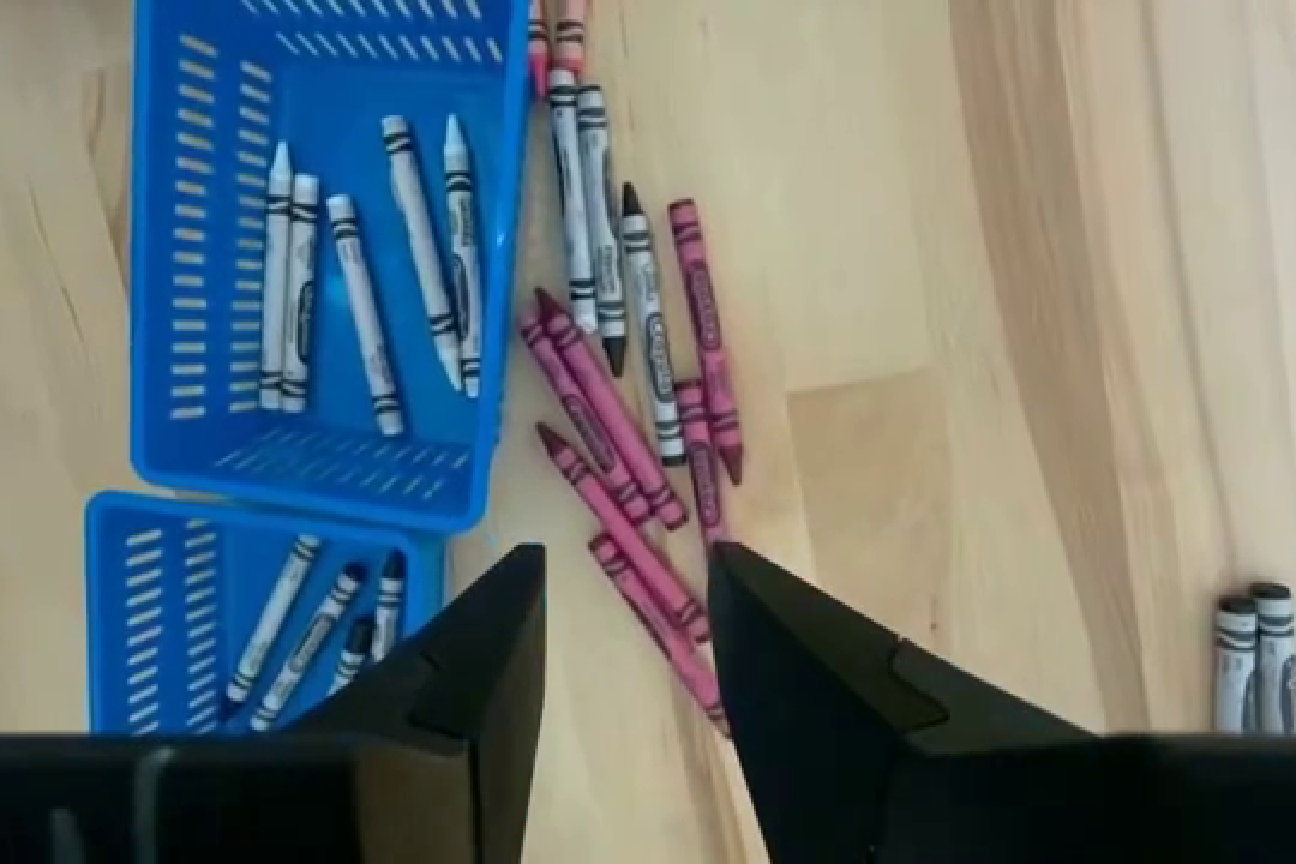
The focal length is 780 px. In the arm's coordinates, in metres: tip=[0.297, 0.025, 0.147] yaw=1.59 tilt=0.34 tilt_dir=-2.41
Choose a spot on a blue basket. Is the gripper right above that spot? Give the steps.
Blue basket: pixel (260, 70)
Going straight down, the gripper lands at: (695, 449)
Error right in the image ≈ -0.142 m
Error up in the image ≈ 0.124 m
Image right, in the arm's axes = (cos(yaw), sin(yaw)) = (cos(1.59), sin(1.59)) = (-0.019, 1.000)
Image up, in the arm's axes = (-sin(yaw), cos(yaw)) = (-1.000, -0.019)
Move = error right × image right + error up × image up = -0.142 × (-0.019, 1.000) + 0.124 × (-1.000, -0.019) = (-0.121, -0.144) m
New position = tip + move = (0.297, 0.025) + (-0.121, -0.144) = (0.176, -0.119) m
Length of the move = √((-0.121)² + (-0.144)²) = 0.188 m
Lined up (within 0.02 m)? 0.188 ≥ 0.02, so no
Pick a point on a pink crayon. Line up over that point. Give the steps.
Pink crayon: pixel (562, 332)
Going straight down, the gripper lands at: (695, 449)
Error right in the image ≈ -0.043 m
Error up in the image ≈ 0.038 m
Image right, in the arm's axes = (cos(yaw), sin(yaw)) = (cos(1.59), sin(1.59)) = (-0.019, 1.000)
Image up, in the arm's axes = (-sin(yaw), cos(yaw)) = (-1.000, -0.019)
Move = error right × image right + error up × image up = -0.043 × (-0.019, 1.000) + 0.038 × (-1.000, -0.019) = (-0.037, -0.044) m
New position = tip + move = (0.297, 0.025) + (-0.037, -0.044) = (0.260, -0.019) m
Length of the move = √((-0.037)² + (-0.044)²) = 0.057 m
Lined up already (within 0.02 m)? 0.057 ≥ 0.02, so no
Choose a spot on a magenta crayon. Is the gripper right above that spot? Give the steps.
Magenta crayon: pixel (680, 212)
Going straight down, the gripper lands at: (695, 449)
Error right in the image ≈ -0.006 m
Error up in the image ≈ 0.074 m
Image right, in the arm's axes = (cos(yaw), sin(yaw)) = (cos(1.59), sin(1.59)) = (-0.019, 1.000)
Image up, in the arm's axes = (-sin(yaw), cos(yaw)) = (-1.000, -0.019)
Move = error right × image right + error up × image up = -0.006 × (-0.019, 1.000) + 0.074 × (-1.000, -0.019) = (-0.074, -0.007) m
New position = tip + move = (0.297, 0.025) + (-0.074, -0.007) = (0.223, 0.018) m
Length of the move = √((-0.074)² + (-0.007)²) = 0.074 m
Lined up (within 0.02 m)? 0.074 ≥ 0.02, so no
